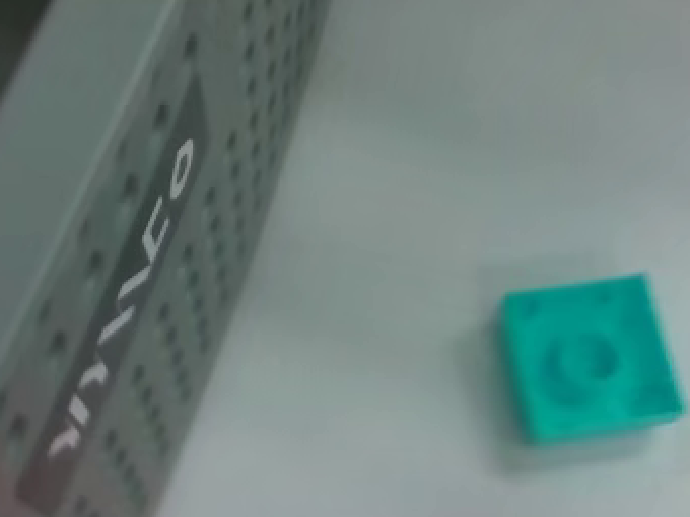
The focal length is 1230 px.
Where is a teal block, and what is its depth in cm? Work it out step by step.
Pixel: (587, 361)
Endpoints: (508, 371), (664, 346)
Apparent size = √((664 − 508)² + (371 − 346)²) = 158 px
True size ≈ 3.3 cm
Distance from the camera = focal length × true size ÷ apparent size = 1230 × 3.3 ÷ 158 = 25.7 cm
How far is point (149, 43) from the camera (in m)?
0.109
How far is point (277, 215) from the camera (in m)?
0.272
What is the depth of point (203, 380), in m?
0.244
